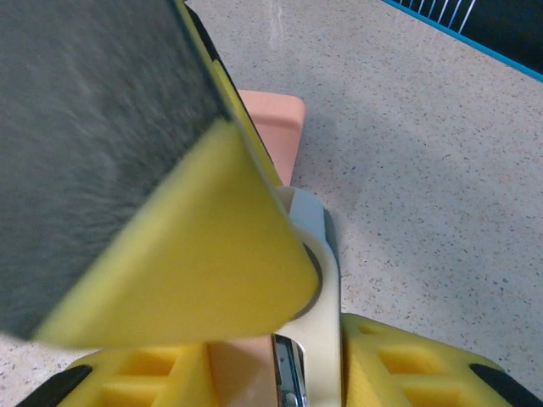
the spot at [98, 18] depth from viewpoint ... 3.3 cm
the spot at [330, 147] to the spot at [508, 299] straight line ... 21.8 cm
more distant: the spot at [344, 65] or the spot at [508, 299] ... the spot at [344, 65]
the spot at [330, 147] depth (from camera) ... 37.0 cm
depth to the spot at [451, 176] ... 34.0 cm
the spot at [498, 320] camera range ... 26.6 cm
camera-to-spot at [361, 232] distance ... 31.4 cm
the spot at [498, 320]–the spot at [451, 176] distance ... 14.4 cm
